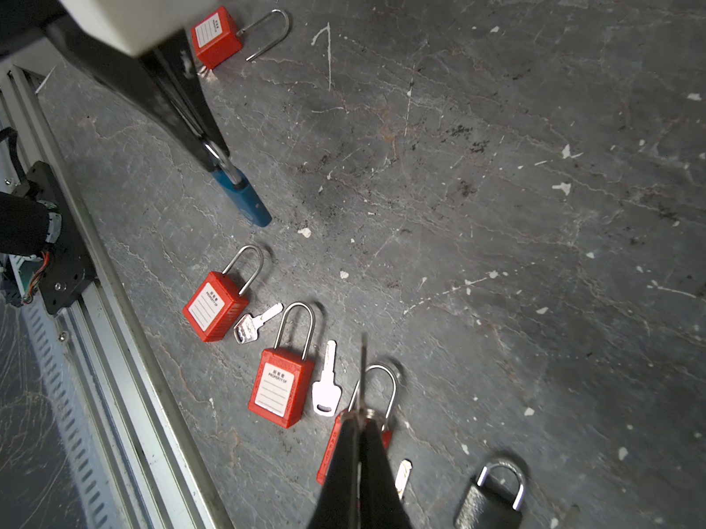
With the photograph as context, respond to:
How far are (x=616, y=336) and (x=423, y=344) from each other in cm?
11.9

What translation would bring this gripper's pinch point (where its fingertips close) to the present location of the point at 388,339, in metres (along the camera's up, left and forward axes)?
(-0.003, -0.026, 0.132)

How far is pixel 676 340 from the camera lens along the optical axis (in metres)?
0.171

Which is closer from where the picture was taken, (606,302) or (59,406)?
(606,302)

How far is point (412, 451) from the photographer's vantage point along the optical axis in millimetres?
209

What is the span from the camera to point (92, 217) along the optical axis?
366 mm

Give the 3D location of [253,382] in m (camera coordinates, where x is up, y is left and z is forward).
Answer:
(-0.095, 0.085, 0.258)

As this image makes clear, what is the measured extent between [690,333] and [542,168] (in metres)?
0.126

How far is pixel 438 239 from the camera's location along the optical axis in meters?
0.225

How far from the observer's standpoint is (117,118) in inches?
14.91

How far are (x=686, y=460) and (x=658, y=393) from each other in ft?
0.109

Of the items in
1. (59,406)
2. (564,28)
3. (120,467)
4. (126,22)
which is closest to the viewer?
(126,22)

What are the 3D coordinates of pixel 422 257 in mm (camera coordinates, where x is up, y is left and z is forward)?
(5, -53, 227)

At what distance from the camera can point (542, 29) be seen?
223 mm

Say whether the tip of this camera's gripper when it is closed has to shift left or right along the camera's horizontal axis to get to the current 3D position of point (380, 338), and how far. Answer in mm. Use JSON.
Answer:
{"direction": "right", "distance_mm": 20}

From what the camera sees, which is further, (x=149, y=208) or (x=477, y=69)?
(x=149, y=208)

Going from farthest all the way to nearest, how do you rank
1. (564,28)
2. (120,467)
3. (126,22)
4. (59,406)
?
(59,406)
(120,467)
(564,28)
(126,22)

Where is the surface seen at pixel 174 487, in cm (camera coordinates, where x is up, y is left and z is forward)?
(-18.7, 15.9, 26.9)

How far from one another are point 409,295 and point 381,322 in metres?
0.029

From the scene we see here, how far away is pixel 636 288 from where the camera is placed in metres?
0.181

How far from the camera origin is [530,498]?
0.599 feet

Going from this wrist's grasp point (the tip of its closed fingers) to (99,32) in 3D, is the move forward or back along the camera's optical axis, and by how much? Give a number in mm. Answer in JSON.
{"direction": "back", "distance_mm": 20}

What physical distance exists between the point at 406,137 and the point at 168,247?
0.847 feet

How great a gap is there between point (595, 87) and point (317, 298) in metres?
0.250

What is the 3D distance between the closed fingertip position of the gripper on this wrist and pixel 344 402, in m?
0.145

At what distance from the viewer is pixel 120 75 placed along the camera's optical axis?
13.0cm

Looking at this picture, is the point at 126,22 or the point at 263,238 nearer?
the point at 126,22
